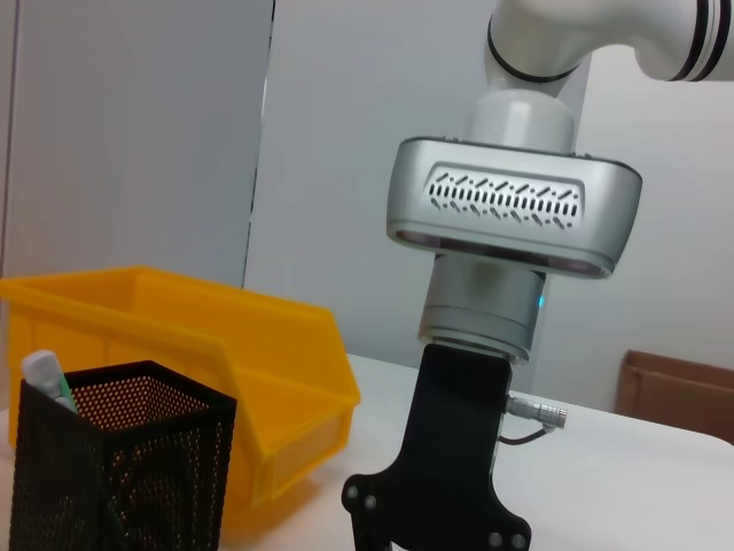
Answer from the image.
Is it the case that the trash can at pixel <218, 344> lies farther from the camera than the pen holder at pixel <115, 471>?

yep

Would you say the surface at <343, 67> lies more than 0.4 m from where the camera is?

yep

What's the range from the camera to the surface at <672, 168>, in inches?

approximately 92.3 in

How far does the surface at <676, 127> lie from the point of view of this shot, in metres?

approximately 2.314 m

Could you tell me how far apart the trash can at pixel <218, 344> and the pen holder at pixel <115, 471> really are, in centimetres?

approximately 11.3 cm

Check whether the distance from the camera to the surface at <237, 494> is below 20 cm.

nope

